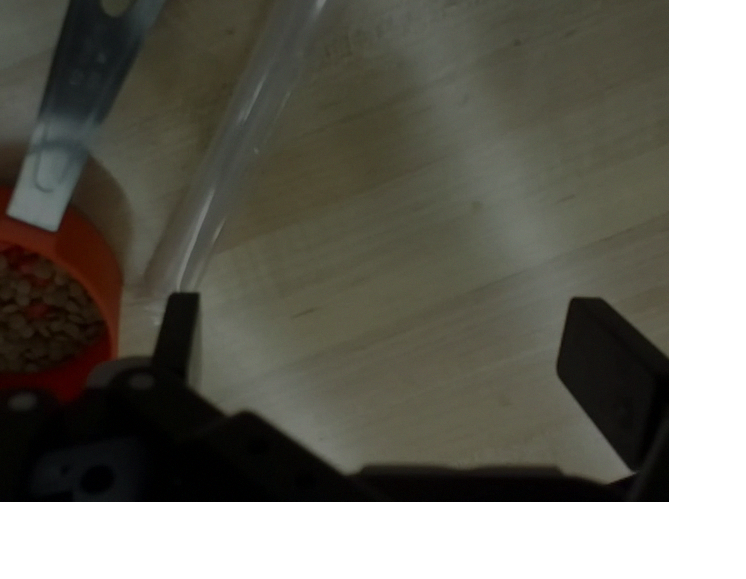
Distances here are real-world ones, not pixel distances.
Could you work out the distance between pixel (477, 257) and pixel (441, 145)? about 1.8 inches
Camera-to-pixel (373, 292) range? about 9.3 inches
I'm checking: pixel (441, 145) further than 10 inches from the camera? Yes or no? no
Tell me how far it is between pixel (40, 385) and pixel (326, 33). about 5.7 inches
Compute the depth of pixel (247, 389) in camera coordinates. about 9.7 inches
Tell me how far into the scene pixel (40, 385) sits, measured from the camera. about 8.4 inches
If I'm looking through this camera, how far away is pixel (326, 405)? about 10.2 inches
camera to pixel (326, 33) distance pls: about 7.4 inches
